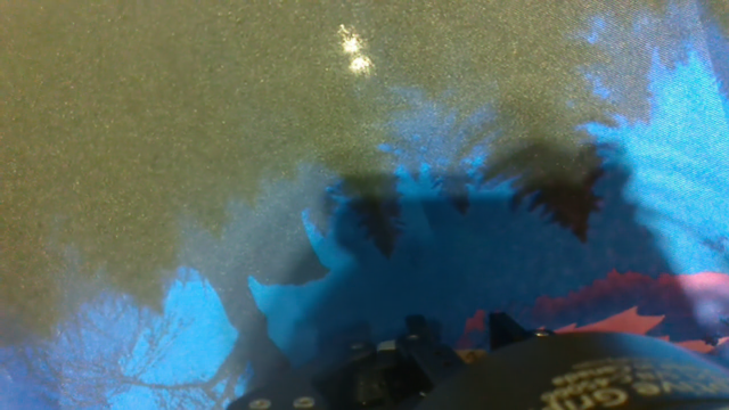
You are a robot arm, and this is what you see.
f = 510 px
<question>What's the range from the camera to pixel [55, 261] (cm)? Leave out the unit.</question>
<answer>22.7</answer>
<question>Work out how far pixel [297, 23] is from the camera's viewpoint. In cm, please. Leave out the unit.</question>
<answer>21.8</answer>
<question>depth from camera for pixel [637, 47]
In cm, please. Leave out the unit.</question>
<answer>22.6</answer>
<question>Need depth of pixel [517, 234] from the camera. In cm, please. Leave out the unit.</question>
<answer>23.7</answer>
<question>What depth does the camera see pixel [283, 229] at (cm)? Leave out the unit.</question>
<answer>23.1</answer>
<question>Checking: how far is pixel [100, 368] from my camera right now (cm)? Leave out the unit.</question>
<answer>23.7</answer>
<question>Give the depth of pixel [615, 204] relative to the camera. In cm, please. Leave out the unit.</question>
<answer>23.7</answer>
